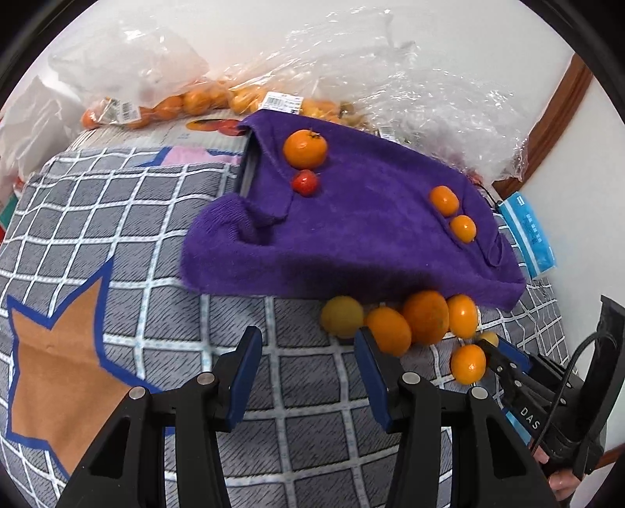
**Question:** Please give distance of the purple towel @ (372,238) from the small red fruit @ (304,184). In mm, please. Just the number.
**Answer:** 75

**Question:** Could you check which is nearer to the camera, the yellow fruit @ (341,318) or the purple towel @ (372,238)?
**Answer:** yellow fruit

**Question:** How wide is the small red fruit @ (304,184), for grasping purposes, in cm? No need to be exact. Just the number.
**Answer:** 2

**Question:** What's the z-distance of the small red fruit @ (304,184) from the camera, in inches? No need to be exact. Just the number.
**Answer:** 8

